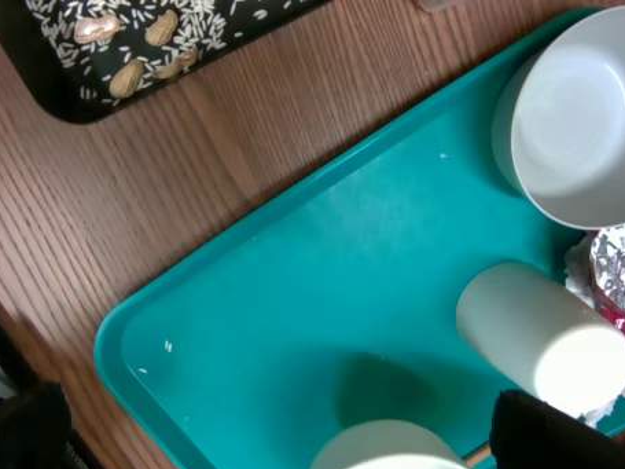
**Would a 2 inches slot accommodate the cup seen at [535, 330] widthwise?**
nope

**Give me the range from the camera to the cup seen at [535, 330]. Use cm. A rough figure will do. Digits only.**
25

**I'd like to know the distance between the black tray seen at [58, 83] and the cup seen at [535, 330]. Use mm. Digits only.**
310

